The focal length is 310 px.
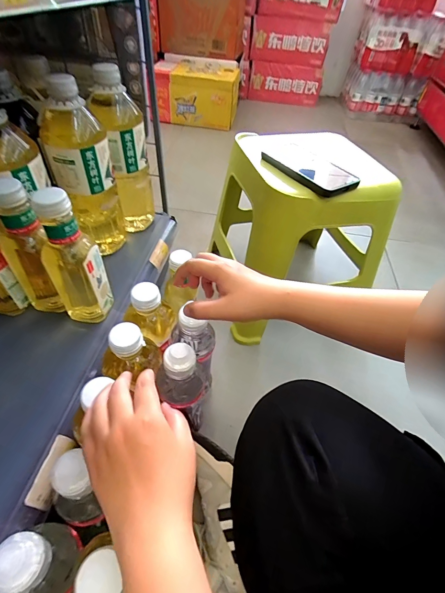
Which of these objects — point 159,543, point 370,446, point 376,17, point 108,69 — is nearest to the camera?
point 159,543

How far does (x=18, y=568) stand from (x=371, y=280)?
64.1 centimetres

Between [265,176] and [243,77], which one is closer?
[265,176]

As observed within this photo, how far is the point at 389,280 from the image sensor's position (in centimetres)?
97.7

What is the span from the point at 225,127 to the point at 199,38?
14.68 inches

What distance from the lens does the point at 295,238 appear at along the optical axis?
1.734ft

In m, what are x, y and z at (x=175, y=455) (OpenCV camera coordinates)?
(-0.039, 0.133, 0.261)

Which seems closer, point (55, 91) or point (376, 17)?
point (55, 91)

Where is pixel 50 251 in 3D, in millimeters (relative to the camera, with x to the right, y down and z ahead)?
(-226, -59, 411)

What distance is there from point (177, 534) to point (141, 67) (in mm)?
626

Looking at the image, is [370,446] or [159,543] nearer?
[159,543]

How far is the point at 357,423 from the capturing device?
0.345 meters

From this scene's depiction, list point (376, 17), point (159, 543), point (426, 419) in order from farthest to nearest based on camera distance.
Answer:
1. point (376, 17)
2. point (426, 419)
3. point (159, 543)

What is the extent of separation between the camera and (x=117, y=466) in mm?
248

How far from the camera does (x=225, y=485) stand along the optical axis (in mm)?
409

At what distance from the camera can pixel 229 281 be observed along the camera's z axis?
0.357 m

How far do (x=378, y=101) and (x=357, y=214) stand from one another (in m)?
1.451

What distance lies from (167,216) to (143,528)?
0.597 metres

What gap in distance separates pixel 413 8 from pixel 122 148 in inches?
67.27

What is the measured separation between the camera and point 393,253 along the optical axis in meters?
0.957

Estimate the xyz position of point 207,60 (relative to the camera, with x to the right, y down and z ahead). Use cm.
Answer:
(-6.6, -102.5, 136.1)

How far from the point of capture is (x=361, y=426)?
1.133ft

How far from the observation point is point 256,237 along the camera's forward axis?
543mm
